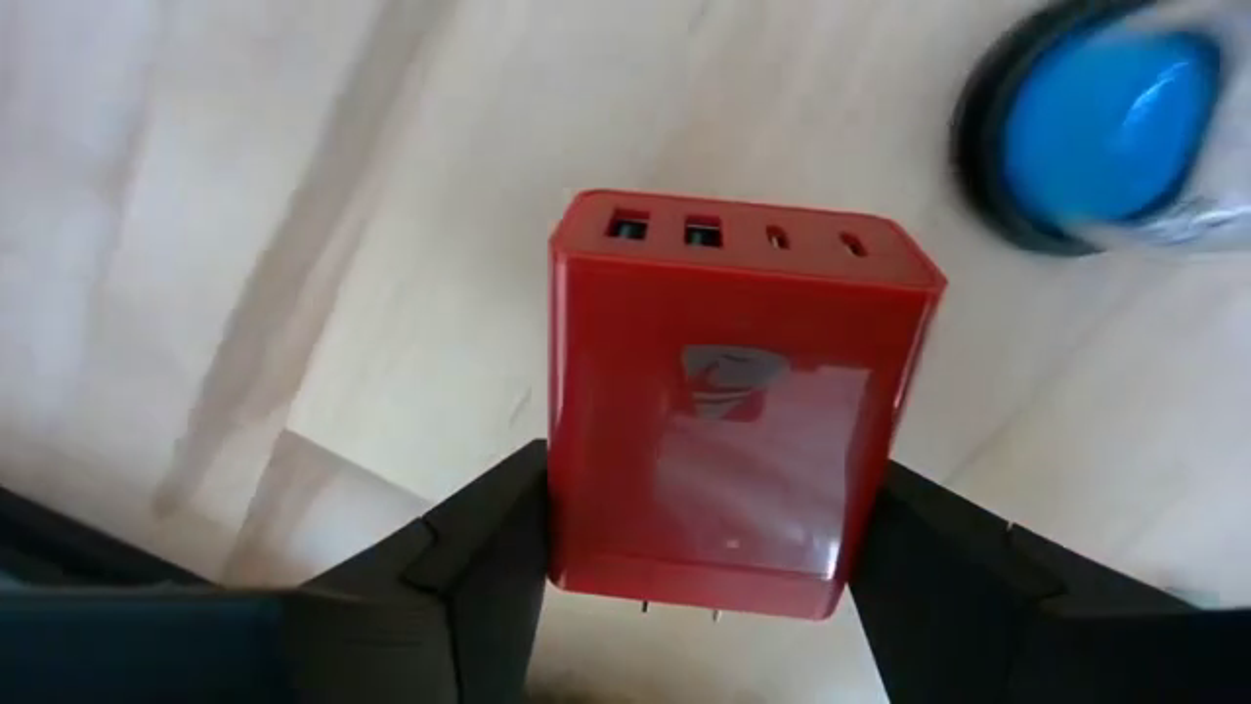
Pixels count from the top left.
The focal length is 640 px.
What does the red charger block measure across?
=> 42 mm, roughly.
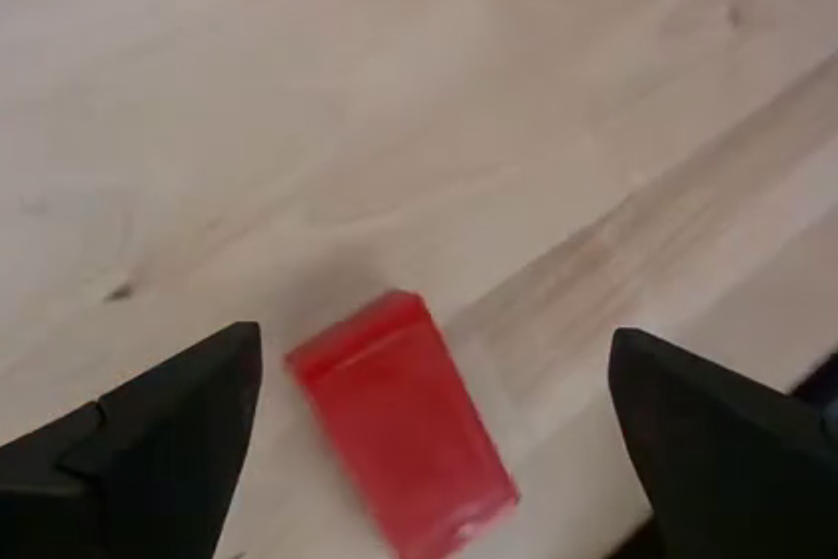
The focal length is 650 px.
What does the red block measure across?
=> 36 mm, roughly.
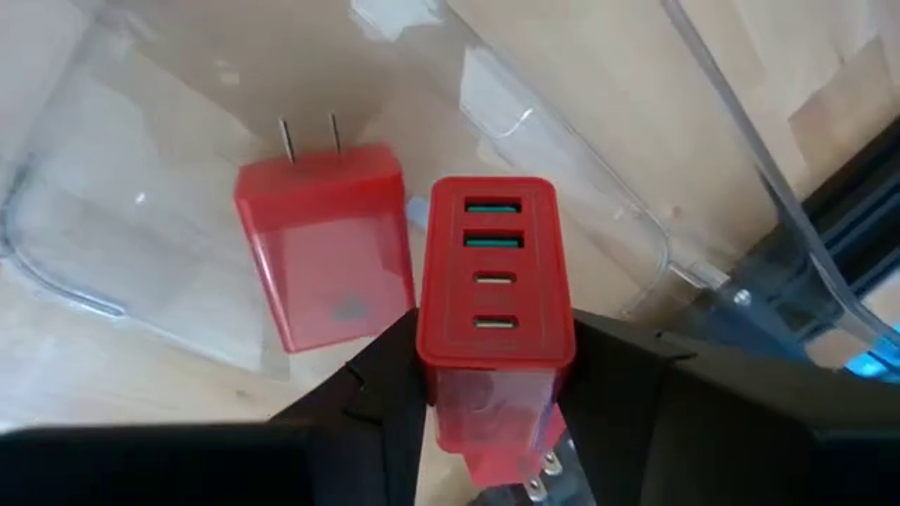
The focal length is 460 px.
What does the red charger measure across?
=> 28 mm, roughly.
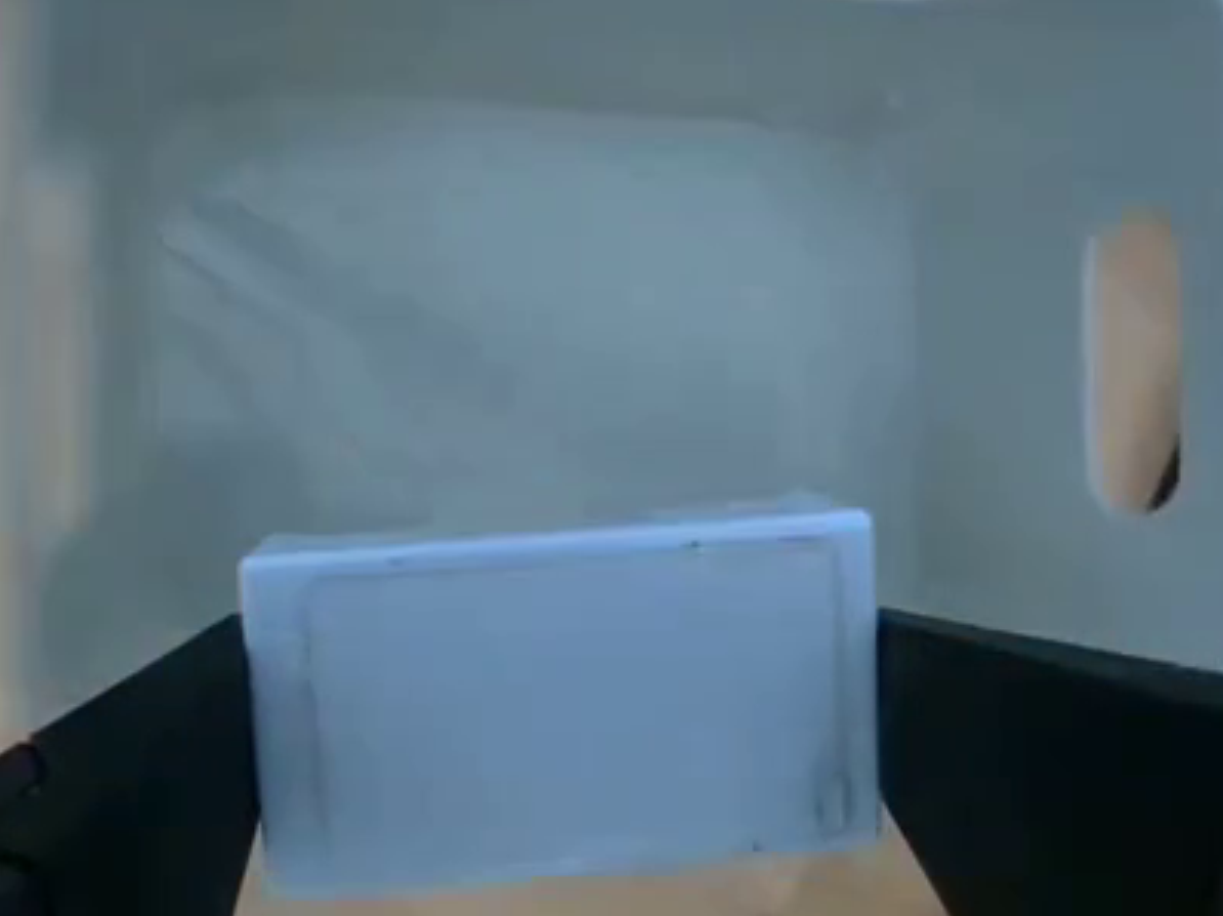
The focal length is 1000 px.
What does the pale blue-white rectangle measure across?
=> 34 mm, roughly.
